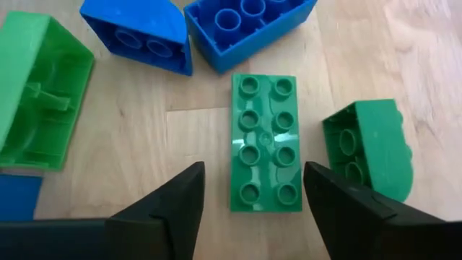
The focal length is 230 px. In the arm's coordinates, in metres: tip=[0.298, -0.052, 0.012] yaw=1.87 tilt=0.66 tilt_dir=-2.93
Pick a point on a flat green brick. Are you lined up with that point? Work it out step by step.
Flat green brick: at (263, 141)
Spot straight below the gripper: (255, 172)
Error right in the picture ≈ 0.003 m
Error up in the picture ≈ 0.013 m
Picture right, in the arm's axes = (cos(yaw), sin(yaw)) = (cos(1.87), sin(1.87)) = (-0.295, 0.956)
Picture up, in the arm's axes = (-sin(yaw), cos(yaw)) = (-0.956, -0.295)
Move = error right × picture right + error up × picture up = 0.003 × (-0.295, 0.956) + 0.013 × (-0.956, -0.295) = (-0.013, -0.001) m
New position = tip + move = (0.298, -0.052) + (-0.013, -0.001) = (0.285, -0.053) m
Distance to move = √((-0.013)² + (-0.001)²) = 0.013 m
Lined up (within 0.02 m)? 0.013 < 0.02, so yes
